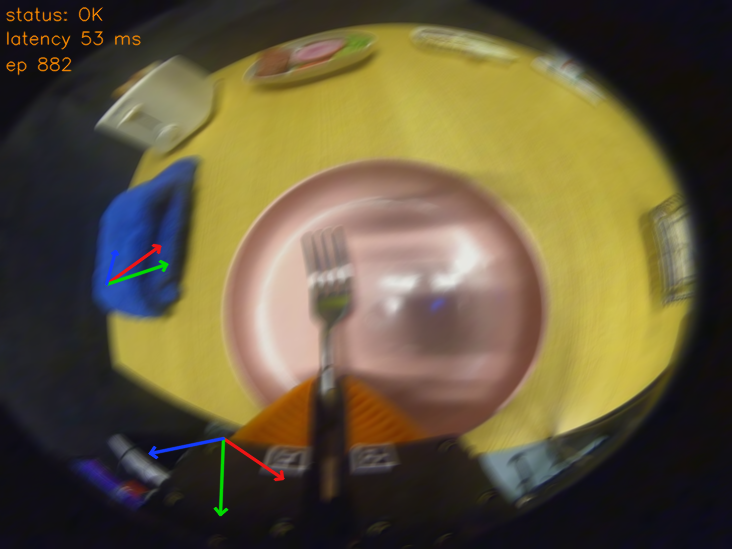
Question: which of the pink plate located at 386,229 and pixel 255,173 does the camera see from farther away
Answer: Probably pixel 255,173.

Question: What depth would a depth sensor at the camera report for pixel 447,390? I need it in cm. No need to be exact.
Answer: 13cm or so.

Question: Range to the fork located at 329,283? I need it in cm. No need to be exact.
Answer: 15cm.

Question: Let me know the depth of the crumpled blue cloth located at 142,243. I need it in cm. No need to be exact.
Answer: Roughly 15cm from the viewpoint.

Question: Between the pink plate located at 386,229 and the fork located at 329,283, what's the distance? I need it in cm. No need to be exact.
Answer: Looks like 5cm.

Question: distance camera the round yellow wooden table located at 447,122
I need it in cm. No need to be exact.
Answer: Maybe 17cm.

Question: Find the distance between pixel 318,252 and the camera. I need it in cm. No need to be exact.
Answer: That's 15cm.

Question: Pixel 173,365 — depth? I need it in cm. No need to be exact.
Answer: 19cm or so.

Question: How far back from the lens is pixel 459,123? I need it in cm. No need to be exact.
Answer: 17cm, roughly.

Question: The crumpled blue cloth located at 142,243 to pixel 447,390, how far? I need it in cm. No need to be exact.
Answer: About 27cm.

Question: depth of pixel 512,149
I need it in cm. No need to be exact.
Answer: Looks like 15cm.

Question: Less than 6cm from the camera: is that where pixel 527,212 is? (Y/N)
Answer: N

